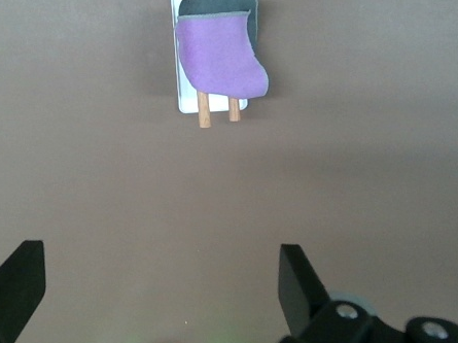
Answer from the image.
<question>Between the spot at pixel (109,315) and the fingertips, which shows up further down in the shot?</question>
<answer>the spot at pixel (109,315)</answer>
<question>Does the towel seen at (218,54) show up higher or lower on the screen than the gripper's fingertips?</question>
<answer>higher</answer>
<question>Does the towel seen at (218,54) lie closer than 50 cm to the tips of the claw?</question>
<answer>yes</answer>
